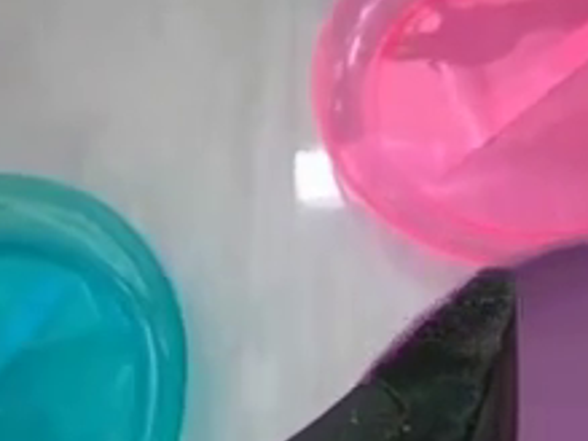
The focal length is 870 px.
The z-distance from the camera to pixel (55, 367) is 28.6 centimeters.
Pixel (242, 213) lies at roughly 29.9 centimeters from the camera.
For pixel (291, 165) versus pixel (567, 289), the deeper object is pixel (291, 165).
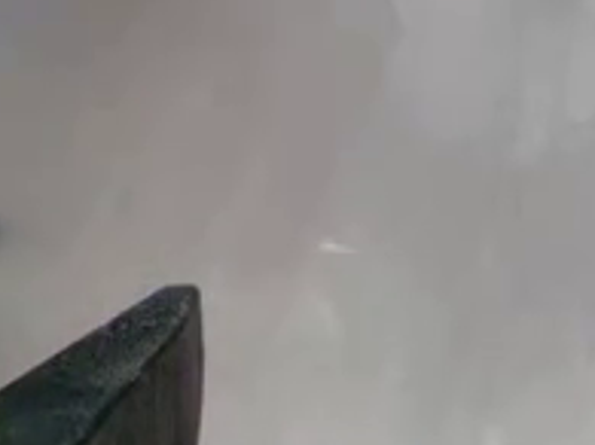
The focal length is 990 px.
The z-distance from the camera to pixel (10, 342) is 30.5 centimeters.
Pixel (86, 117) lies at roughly 35.0 centimeters from the camera.
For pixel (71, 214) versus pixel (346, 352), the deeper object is pixel (71, 214).
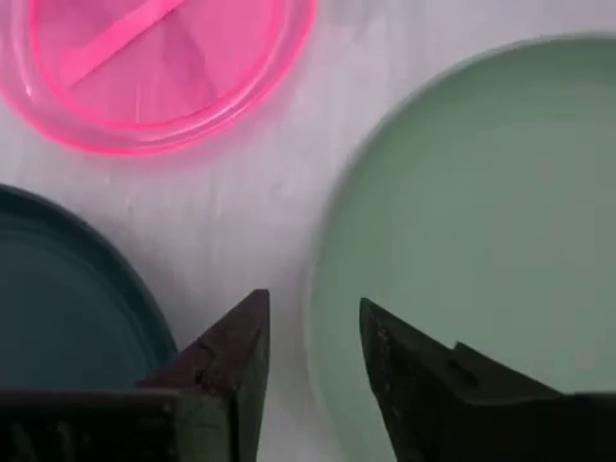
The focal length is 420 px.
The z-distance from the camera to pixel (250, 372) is 7.4 centimeters.
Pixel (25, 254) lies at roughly 16.0 centimeters from the camera.
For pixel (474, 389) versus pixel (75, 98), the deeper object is pixel (75, 98).
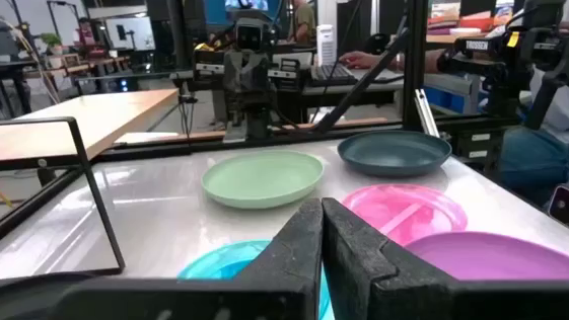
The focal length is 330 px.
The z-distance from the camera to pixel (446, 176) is 52.7 centimeters.
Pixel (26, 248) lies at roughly 43.3 centimeters from the camera.
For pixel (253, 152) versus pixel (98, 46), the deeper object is pixel (98, 46).
